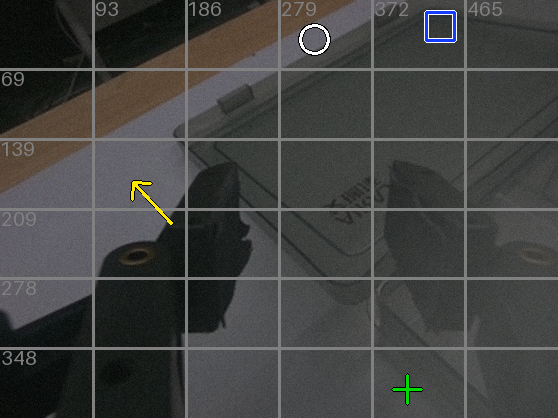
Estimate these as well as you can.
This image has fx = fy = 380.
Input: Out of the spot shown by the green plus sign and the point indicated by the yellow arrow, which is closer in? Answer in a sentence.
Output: The spot shown by the green plus sign and the point indicated by the yellow arrow differ in depth, and the closer of them is the spot shown by the green plus sign.
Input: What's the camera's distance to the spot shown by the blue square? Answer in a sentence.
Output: The camera sees the spot shown by the blue square at a depth of 9.4 inches.
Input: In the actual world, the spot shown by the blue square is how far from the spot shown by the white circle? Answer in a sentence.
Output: Between the spot shown by the blue square and the spot shown by the white circle, the distance is 3.2 inches.
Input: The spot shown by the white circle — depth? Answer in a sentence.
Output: From the lens, the spot shown by the white circle is about 10.1 inches away.
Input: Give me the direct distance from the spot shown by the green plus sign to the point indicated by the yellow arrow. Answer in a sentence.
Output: The distance from the spot shown by the green plus sign to the point indicated by the yellow arrow is 6.2 inches.
